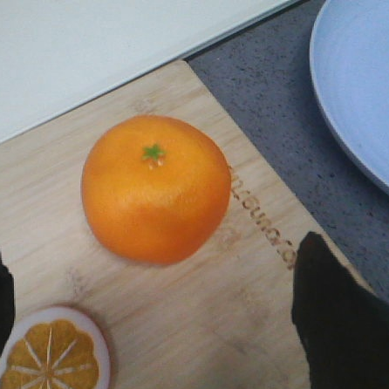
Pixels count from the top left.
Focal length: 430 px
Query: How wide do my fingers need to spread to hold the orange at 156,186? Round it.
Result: 3 inches
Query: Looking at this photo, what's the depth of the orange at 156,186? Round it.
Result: 7 inches
